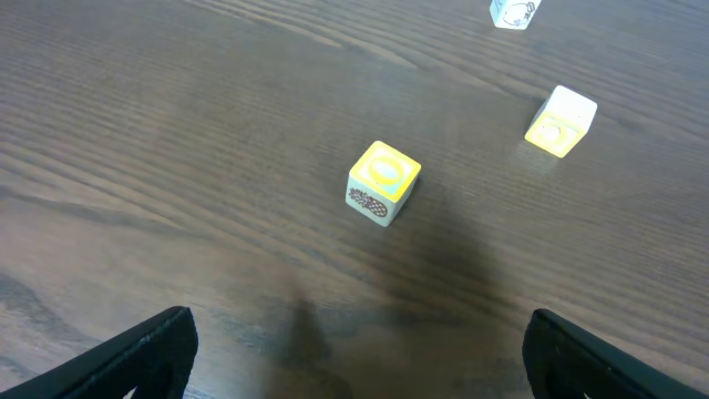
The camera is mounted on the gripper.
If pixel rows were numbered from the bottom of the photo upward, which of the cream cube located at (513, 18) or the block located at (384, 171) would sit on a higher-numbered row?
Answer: the cream cube
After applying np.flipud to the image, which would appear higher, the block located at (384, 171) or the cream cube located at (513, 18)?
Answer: the block
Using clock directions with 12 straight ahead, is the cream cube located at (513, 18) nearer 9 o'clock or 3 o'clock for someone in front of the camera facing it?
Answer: 9 o'clock
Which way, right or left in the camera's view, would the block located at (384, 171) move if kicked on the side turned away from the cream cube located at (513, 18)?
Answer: right
